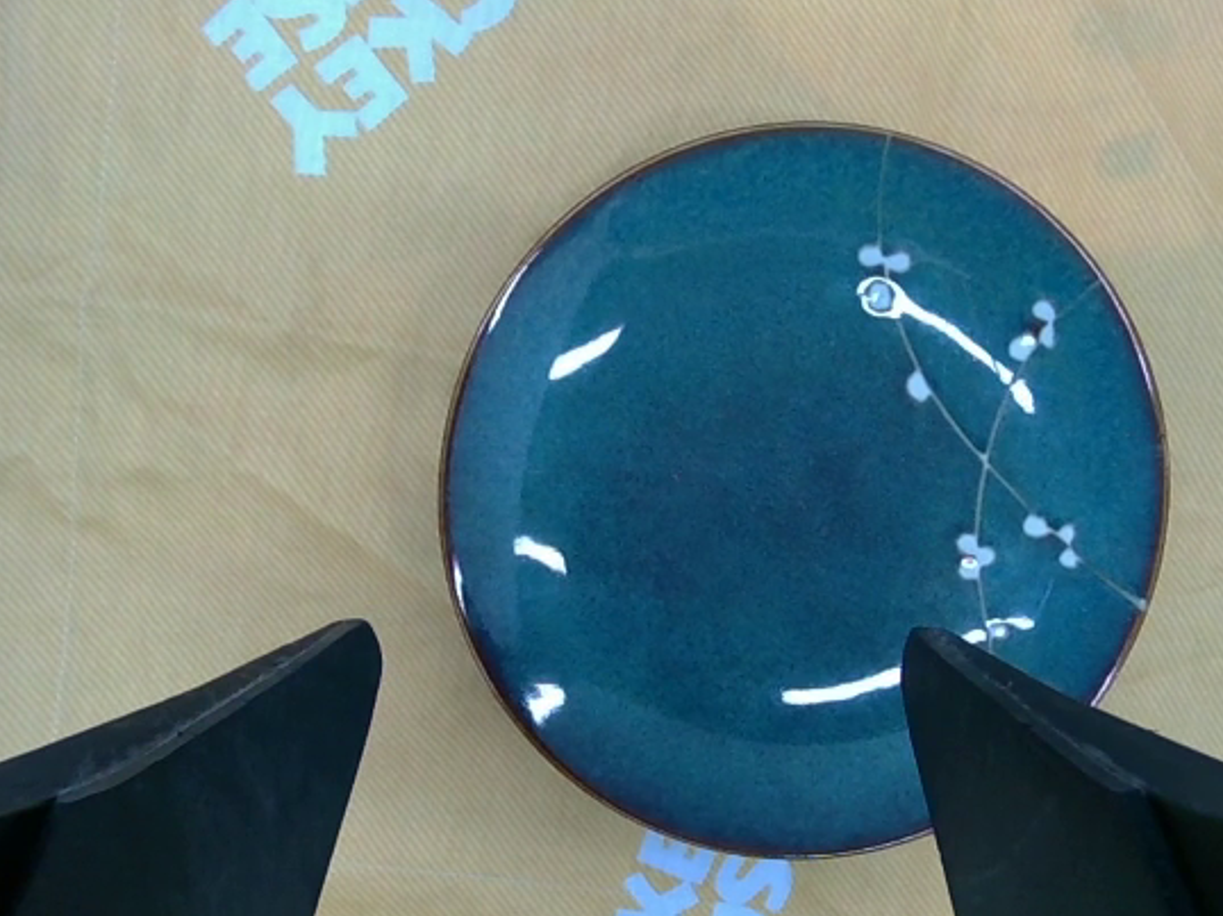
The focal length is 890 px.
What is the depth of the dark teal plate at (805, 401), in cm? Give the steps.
Physical size ≈ 21.1 cm
Edges: (509, 706), (1088, 258)
Size in the image = sqrt((1088 - 509)^2 + (706 - 258)^2) = 732 px
Distance = focal length * physical size / size in the image = 890 * 21.1 / 732 = 25.7 cm
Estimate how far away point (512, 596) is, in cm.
26.0
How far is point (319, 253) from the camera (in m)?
0.262
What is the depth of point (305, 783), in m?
0.121
